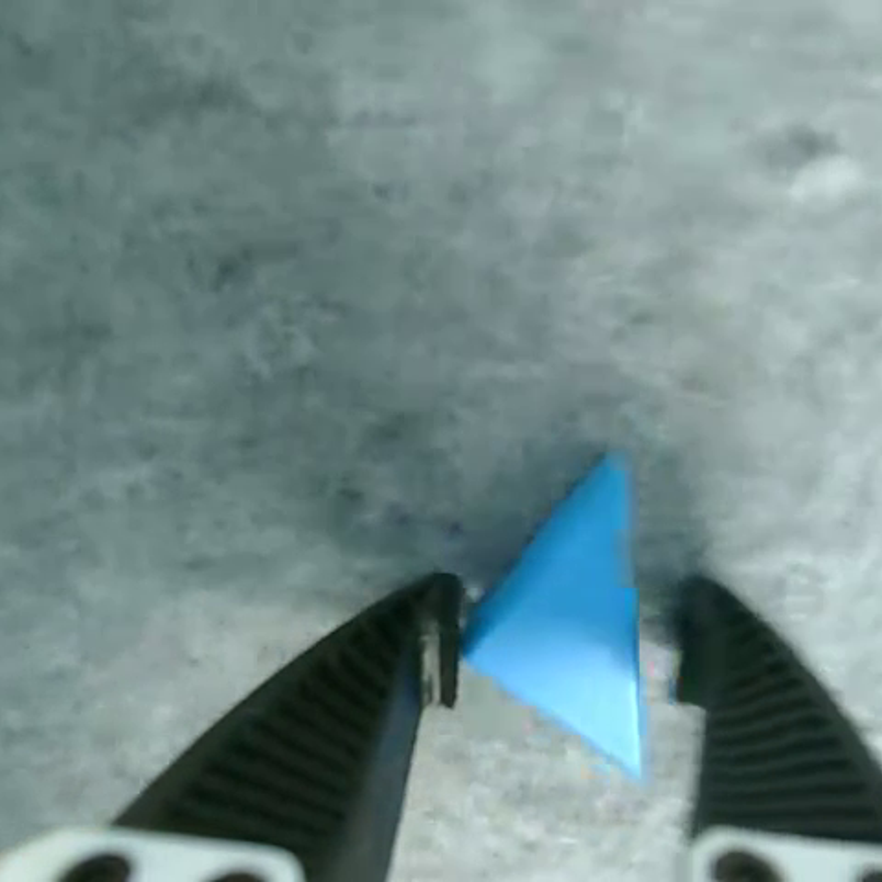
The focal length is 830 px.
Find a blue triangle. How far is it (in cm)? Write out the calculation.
Pixel: (576, 579)
Edges: (465, 625), (638, 614)
Size in the image = √((638 - 465)² + (625 - 614)²) = 173 px
Real size ≈ 2.3 cm
Distance from the camera = focal length × real size / size in the image = 830 × 2.3 / 173 = 11.0 cm
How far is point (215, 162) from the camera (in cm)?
10.1
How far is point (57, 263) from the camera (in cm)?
10.4
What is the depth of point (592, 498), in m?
0.11
